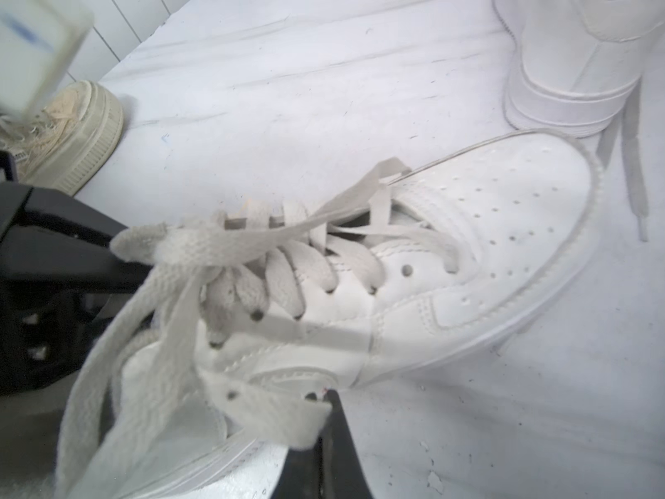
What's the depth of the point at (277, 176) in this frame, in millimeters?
275 mm
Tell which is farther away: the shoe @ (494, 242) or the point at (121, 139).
The point at (121, 139)
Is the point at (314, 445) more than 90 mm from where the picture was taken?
Nope
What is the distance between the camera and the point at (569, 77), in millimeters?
194 mm
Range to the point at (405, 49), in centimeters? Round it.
33 cm
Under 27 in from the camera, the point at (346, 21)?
Yep
